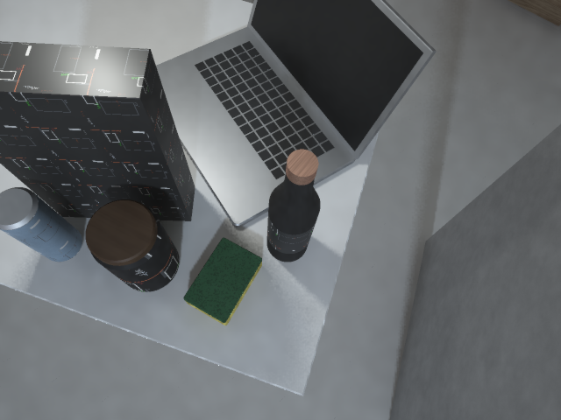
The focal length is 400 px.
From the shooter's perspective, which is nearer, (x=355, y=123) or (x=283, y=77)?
(x=355, y=123)

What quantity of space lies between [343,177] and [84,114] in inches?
15.45

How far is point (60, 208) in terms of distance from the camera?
1.846 ft

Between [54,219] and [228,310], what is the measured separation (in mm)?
242

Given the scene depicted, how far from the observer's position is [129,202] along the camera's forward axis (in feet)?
1.50

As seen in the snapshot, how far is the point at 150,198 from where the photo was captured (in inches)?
20.67

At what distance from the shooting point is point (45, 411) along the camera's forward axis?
3.925 ft

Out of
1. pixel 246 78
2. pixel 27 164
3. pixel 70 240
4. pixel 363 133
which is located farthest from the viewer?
pixel 246 78

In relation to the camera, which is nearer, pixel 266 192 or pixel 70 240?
pixel 70 240

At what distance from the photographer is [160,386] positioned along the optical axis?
1239 mm

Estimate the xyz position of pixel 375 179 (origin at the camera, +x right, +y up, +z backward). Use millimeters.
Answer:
(369, 117, -1565)

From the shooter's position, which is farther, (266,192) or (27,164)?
(266,192)

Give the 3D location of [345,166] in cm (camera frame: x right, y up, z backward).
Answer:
(10.4, 6.9, -64.3)

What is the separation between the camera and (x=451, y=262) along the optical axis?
1.15m

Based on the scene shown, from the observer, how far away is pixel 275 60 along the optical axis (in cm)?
71.4

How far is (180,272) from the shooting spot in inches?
22.30

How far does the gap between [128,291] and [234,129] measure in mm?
295

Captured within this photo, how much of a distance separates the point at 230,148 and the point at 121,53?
0.944ft

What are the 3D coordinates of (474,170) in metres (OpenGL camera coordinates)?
(0.773, 0.159, -1.605)

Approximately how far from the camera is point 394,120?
1683 mm

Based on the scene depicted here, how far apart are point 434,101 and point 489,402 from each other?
1321mm

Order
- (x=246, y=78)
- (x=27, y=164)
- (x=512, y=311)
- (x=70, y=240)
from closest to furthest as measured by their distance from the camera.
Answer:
(x=27, y=164) → (x=70, y=240) → (x=246, y=78) → (x=512, y=311)

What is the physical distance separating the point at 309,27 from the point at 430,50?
215 mm
